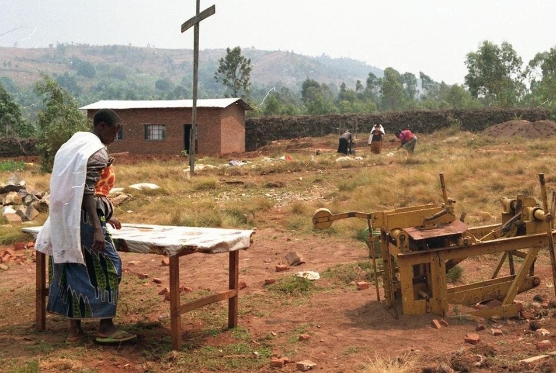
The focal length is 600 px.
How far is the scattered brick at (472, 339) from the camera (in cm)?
426.2
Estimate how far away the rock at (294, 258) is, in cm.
725.0
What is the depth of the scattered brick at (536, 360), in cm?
368.4
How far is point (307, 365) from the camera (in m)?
4.05
